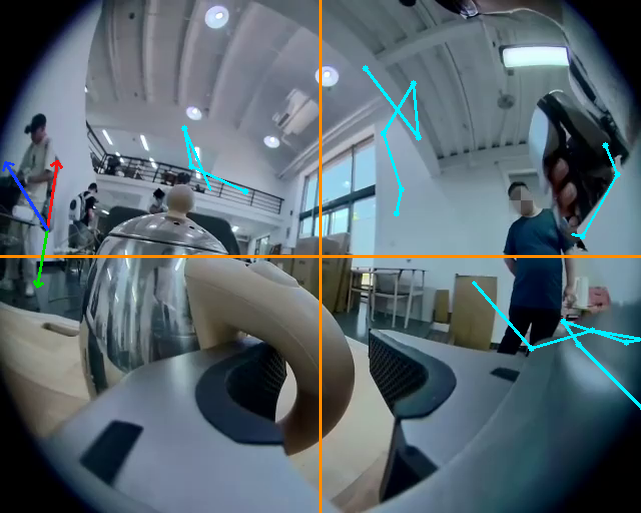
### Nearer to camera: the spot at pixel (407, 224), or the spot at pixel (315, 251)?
The spot at pixel (315, 251).

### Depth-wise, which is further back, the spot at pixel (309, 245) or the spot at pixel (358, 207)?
The spot at pixel (358, 207).

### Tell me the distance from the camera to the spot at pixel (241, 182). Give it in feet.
About 17.1 feet.

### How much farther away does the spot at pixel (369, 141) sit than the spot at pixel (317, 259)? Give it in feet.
About 5.5 feet.

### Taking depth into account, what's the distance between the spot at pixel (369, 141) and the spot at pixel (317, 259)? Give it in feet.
About 13.3 feet.

